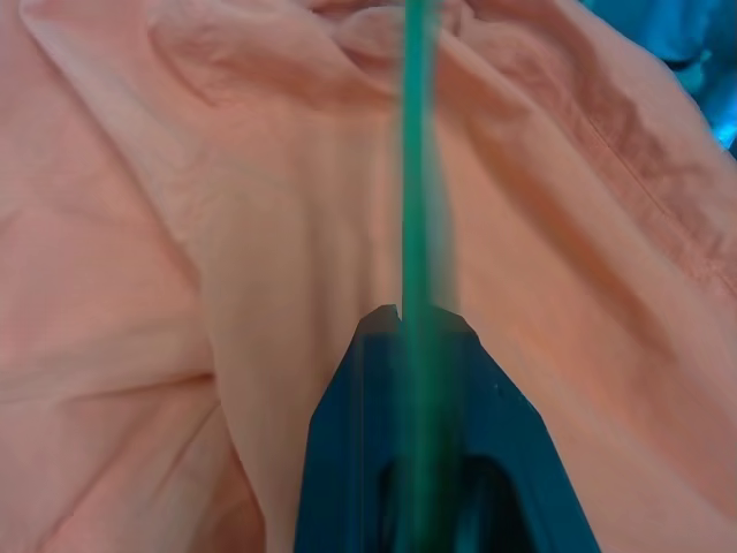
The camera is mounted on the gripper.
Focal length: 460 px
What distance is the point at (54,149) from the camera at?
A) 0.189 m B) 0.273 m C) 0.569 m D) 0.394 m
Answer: A) 0.189 m
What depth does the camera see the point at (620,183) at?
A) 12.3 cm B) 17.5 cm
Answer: B) 17.5 cm
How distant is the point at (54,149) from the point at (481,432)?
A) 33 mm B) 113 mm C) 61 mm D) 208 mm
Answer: D) 208 mm
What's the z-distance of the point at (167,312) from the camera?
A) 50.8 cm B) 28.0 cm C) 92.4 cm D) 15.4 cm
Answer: D) 15.4 cm
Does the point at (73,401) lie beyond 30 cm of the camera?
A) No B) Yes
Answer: A) No
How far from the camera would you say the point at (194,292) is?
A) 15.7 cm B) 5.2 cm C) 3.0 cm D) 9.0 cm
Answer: A) 15.7 cm
